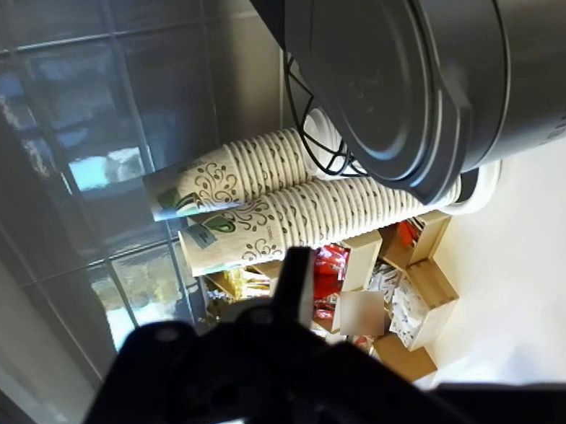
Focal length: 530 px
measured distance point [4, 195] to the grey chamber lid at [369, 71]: 67 cm.
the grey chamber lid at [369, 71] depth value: 25 cm.
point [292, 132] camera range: 73 cm.
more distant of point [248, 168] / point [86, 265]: Point [86, 265].
